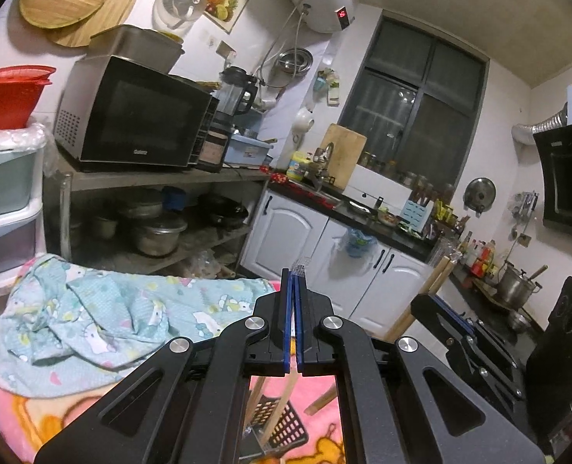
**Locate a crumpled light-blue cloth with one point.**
x=107, y=323

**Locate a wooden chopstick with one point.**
x=279, y=404

